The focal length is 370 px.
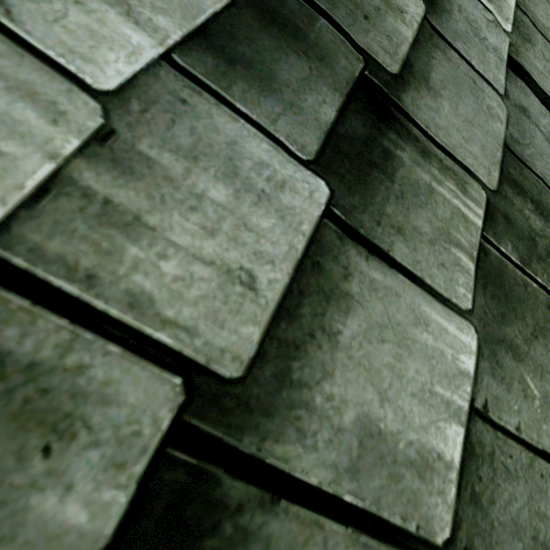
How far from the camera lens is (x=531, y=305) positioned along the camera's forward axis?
153 cm

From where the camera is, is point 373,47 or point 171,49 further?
point 373,47

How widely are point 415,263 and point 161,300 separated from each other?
852mm

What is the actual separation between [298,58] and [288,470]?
1.28 m

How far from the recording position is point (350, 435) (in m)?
1.00

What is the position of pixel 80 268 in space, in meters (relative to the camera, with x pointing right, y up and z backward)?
(-0.40, 0.02, -0.83)

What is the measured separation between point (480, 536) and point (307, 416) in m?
0.68

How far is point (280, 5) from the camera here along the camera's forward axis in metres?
1.32

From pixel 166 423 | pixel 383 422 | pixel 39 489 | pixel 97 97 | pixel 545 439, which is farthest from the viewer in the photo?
pixel 545 439

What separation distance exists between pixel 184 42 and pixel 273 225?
61cm

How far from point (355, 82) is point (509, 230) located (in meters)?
0.97

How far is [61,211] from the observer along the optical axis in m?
0.84

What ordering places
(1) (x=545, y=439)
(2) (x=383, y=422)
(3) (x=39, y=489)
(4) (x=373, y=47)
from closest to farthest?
1. (3) (x=39, y=489)
2. (2) (x=383, y=422)
3. (1) (x=545, y=439)
4. (4) (x=373, y=47)

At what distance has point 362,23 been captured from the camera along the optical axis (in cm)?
152

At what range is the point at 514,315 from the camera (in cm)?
146

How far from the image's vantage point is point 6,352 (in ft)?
2.44

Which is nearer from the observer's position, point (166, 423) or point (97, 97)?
point (166, 423)

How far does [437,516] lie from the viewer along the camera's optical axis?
105 centimetres

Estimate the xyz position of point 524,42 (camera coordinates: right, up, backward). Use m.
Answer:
(1.76, 1.64, -2.35)

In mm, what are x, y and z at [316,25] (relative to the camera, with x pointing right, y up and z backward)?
(163, 972, -1367)

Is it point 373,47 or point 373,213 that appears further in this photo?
point 373,47

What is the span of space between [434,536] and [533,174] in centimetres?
178

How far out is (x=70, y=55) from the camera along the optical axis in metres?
0.92
